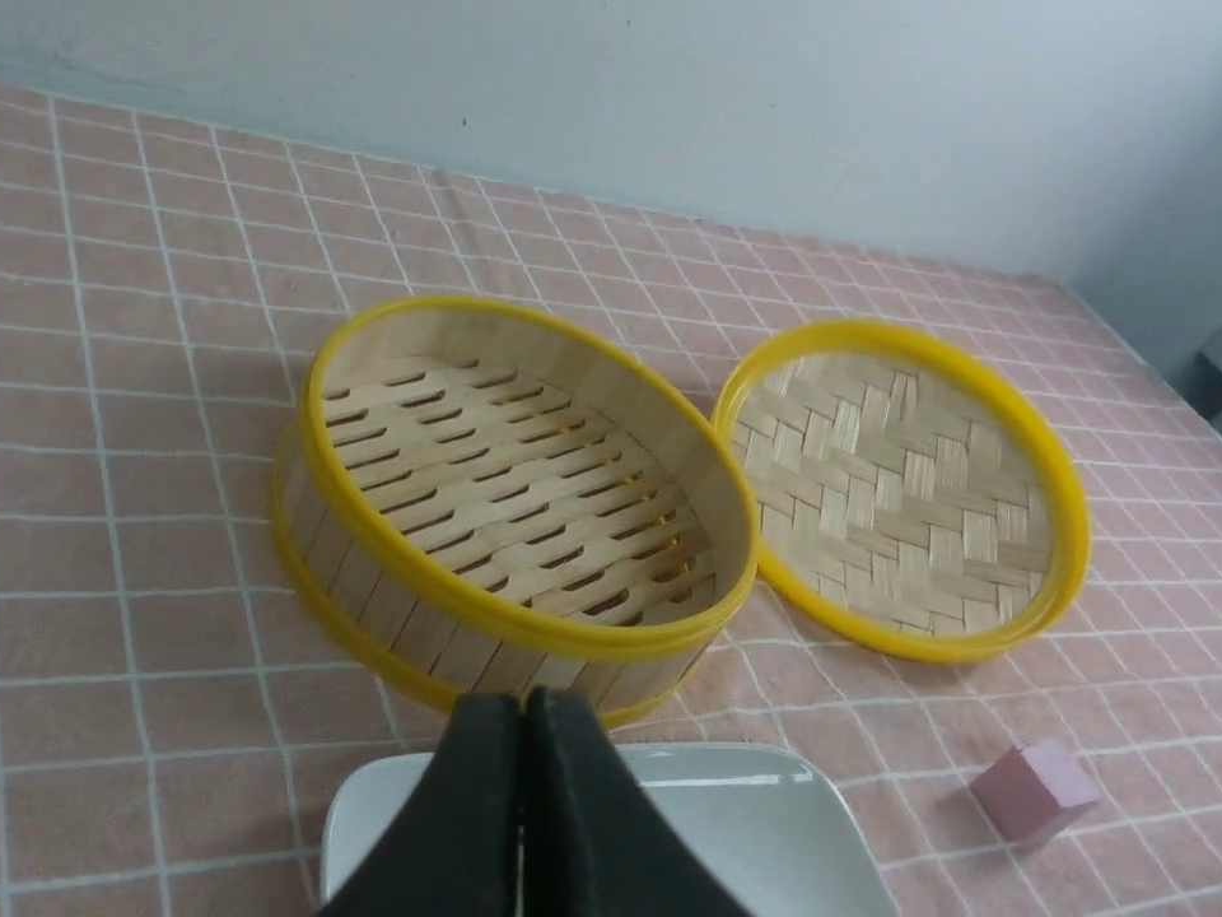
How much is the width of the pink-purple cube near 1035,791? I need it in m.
approximately 0.049 m
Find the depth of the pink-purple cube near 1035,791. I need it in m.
approximately 0.534 m
